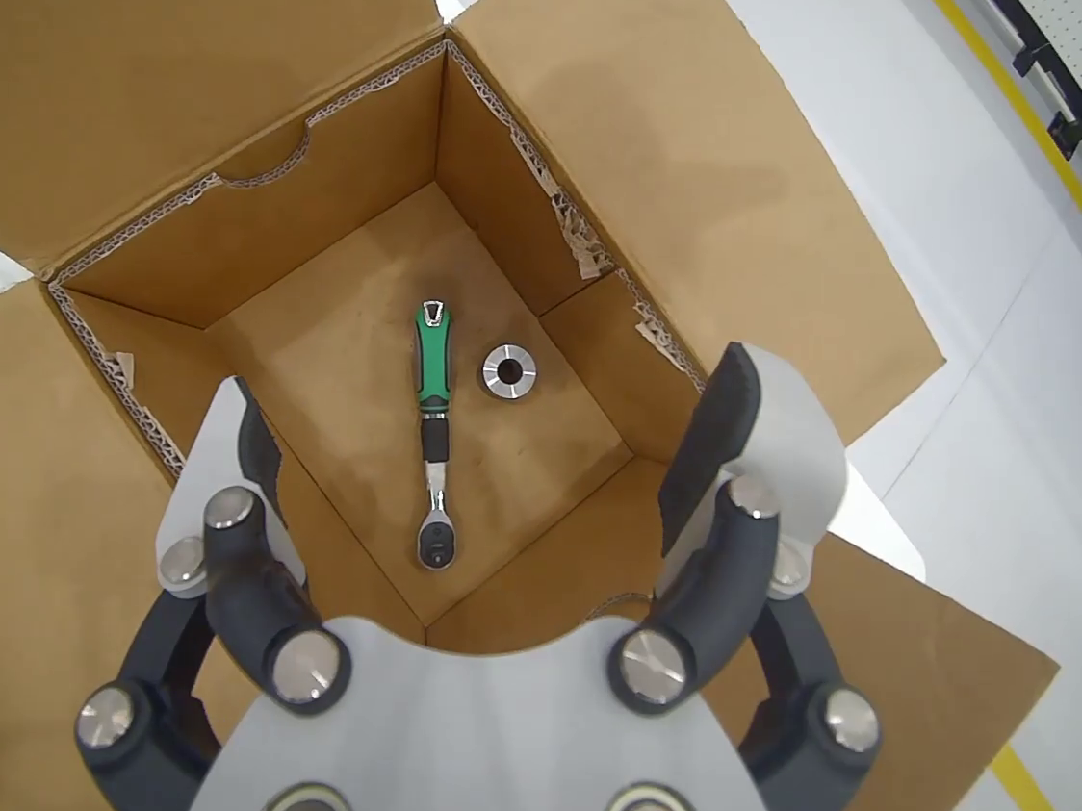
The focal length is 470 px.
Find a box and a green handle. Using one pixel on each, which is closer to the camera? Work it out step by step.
Box: pixel (140, 12), depth ≈ 16.4 cm
Green handle: pixel (430, 407), depth ≈ 35.1 cm
Depths: 16.4 < 35.1
Closer: box
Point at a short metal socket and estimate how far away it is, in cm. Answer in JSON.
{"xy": [511, 370], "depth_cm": 34.4}
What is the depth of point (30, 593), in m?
0.174
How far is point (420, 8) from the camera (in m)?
0.222
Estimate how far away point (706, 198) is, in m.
0.235
